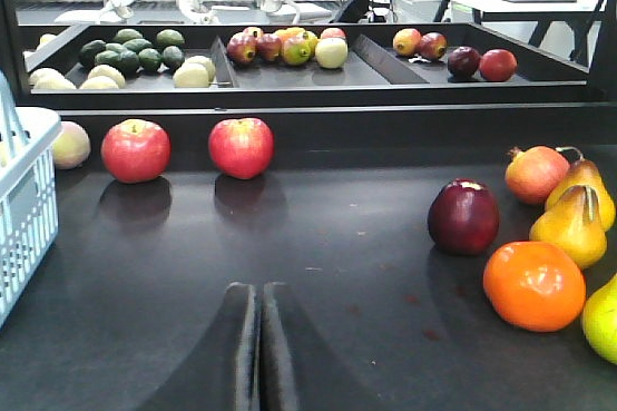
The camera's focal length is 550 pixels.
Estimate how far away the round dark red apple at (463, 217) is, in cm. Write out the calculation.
Real size ≈ 8.6 cm
Endpoints: (458, 254), (469, 179)
Size in pixels = √((469 − 458)² + (254 − 179)²) = 76 px
Distance = focal length × real size ÷ size in pixels = 550 × 8.6 ÷ 76 = 62.2 cm
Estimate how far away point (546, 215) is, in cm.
61.2
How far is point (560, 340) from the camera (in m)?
0.510
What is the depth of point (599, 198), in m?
0.627
